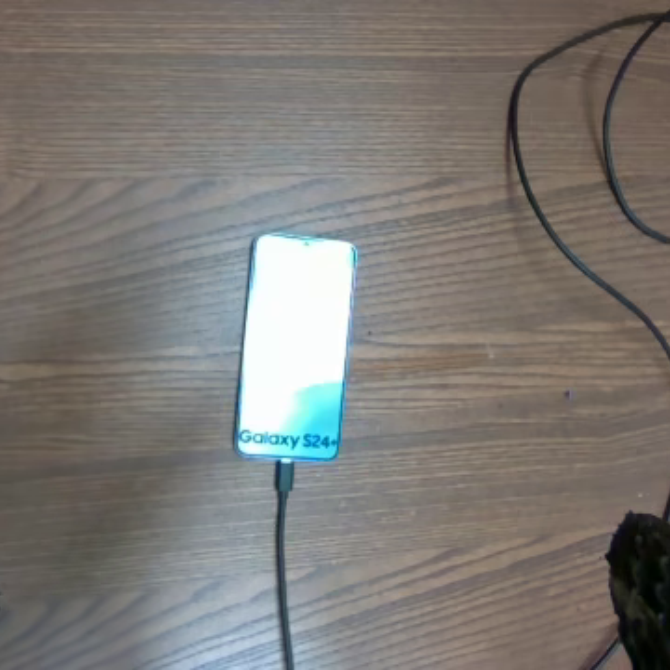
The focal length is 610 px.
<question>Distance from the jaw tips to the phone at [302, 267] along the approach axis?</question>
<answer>34.2 cm</answer>
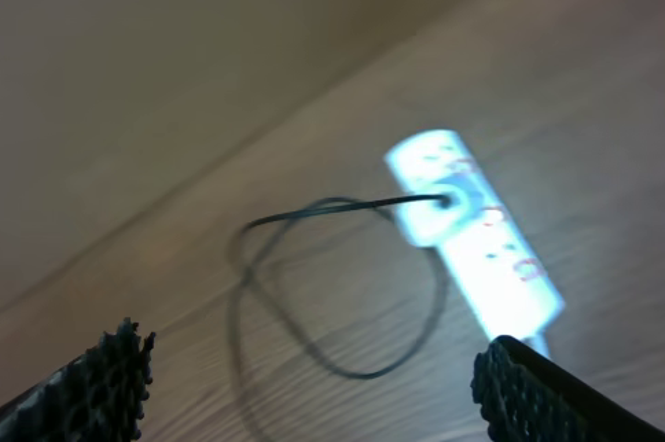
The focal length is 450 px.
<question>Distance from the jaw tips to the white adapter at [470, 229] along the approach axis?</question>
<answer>28.9 cm</answer>
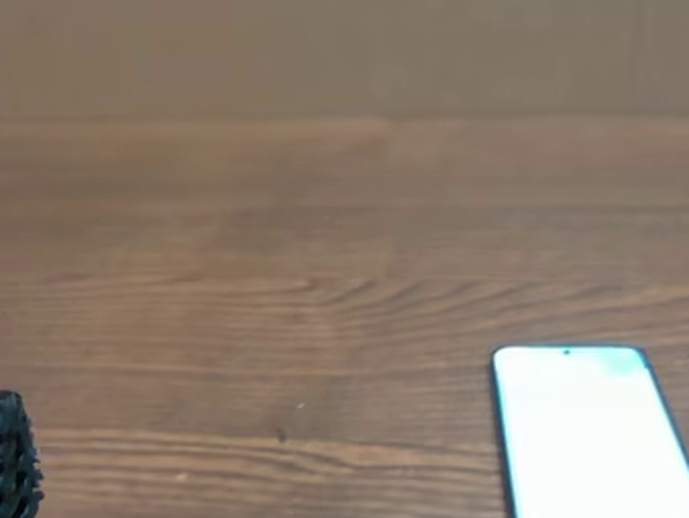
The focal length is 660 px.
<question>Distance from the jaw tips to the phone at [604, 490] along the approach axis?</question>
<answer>11.6 cm</answer>
